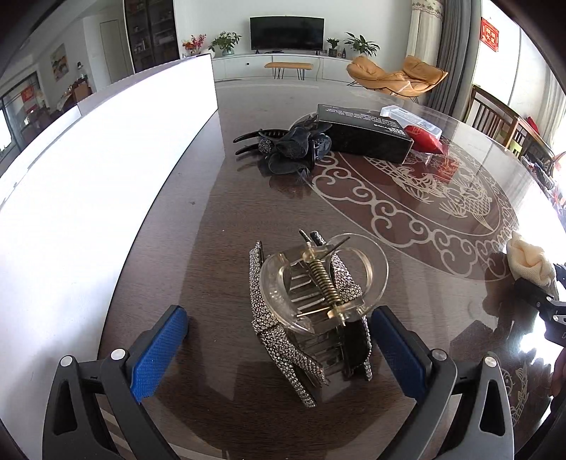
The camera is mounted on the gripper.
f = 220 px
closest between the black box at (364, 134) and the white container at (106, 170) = The white container
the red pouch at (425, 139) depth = 190 mm
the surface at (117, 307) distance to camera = 114 mm
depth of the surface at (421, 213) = 159 mm
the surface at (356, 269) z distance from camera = 130 mm
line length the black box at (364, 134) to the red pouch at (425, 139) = 90 mm
